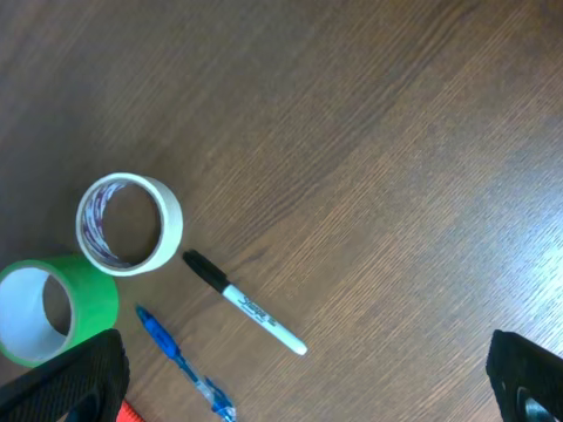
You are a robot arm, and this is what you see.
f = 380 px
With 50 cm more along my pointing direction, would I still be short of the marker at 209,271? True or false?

false

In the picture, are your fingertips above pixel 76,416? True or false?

true

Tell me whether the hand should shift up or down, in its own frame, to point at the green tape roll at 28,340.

down

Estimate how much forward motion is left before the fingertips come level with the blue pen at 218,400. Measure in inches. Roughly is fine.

approximately 6 in

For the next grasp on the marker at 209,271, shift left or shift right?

left

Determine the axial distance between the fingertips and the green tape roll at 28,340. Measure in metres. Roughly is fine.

approximately 0.18 m

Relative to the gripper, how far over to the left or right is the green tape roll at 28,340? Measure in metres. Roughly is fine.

left by 0.25 m

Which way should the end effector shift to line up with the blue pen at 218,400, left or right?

left

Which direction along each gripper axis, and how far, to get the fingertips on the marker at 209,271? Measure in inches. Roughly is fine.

left by 4 in, down by 5 in, forward by 8 in

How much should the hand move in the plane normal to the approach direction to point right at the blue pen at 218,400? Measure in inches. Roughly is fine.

left by 3 in, down by 9 in

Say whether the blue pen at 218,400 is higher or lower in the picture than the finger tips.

lower

